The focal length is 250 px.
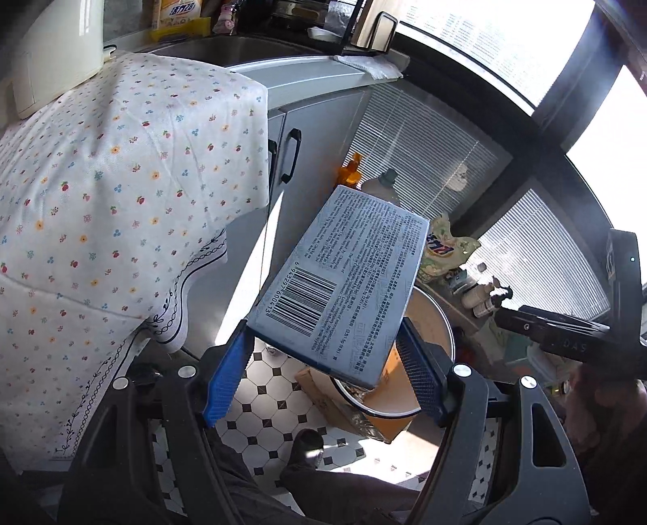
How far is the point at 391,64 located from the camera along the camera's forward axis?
487mm

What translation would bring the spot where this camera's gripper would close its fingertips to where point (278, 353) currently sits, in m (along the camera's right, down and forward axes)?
(-0.185, 0.358, 0.827)

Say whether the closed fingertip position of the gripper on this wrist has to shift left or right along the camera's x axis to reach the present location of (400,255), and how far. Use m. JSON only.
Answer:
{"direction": "right", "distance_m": 0.041}

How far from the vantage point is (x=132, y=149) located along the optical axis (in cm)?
14.2

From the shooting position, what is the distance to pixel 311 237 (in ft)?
0.425

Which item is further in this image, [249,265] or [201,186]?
[249,265]

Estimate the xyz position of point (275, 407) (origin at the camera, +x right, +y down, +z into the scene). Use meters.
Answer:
(-0.187, 0.585, 0.836)

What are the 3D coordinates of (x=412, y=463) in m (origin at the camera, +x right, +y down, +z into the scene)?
(0.412, 0.952, 0.799)

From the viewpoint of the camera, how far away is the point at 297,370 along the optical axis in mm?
946

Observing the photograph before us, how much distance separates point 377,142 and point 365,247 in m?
0.750

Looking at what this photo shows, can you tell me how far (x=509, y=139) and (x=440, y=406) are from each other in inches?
29.47

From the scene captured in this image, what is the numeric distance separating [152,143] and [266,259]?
555 millimetres

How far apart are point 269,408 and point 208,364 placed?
946mm

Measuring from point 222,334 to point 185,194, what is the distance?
2.276ft

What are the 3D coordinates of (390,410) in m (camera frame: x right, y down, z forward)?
(0.107, 0.240, 0.329)

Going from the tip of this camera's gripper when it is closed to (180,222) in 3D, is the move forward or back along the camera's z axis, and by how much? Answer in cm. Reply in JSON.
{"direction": "forward", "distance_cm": 10.3}

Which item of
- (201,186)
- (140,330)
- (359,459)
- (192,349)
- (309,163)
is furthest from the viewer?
(359,459)

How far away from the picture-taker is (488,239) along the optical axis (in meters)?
0.722

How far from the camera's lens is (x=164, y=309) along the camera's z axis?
0.271 meters

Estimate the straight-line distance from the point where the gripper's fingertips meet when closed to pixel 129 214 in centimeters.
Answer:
19.1

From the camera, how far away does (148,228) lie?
0.196 meters

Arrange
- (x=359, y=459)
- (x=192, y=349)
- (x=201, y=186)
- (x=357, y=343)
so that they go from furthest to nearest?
(x=359, y=459) > (x=192, y=349) > (x=201, y=186) > (x=357, y=343)

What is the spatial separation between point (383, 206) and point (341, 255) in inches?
1.76

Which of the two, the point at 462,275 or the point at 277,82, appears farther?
the point at 462,275

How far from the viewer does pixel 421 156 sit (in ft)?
2.293

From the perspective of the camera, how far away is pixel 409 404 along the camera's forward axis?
0.343 m

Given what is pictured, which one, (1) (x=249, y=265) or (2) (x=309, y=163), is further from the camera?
(1) (x=249, y=265)
